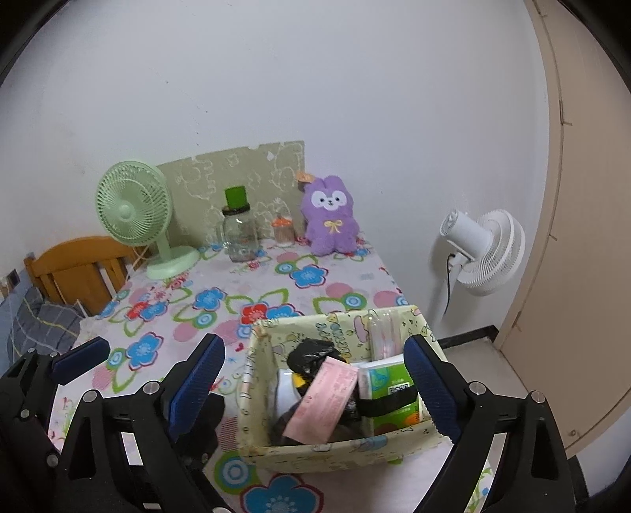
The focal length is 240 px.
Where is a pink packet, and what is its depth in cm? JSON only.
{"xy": [314, 421], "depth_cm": 19.1}
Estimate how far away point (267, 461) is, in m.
0.143
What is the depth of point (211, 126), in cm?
54.4
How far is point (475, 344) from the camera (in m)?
1.144
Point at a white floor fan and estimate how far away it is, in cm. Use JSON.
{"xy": [489, 244], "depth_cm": 57.7}
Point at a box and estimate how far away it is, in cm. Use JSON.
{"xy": [275, 339], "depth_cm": 27.6}
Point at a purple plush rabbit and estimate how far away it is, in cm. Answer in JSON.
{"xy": [327, 202], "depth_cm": 59.6}
